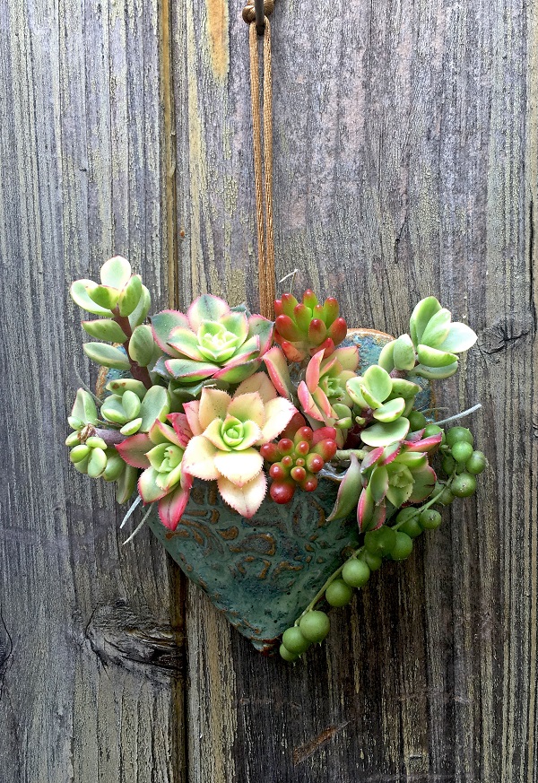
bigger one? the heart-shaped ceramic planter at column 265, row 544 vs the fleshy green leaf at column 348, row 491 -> heart-shaped ceramic planter
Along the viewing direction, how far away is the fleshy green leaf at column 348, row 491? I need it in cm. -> 41.0
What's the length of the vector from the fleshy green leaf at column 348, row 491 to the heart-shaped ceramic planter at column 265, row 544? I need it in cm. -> 5.3
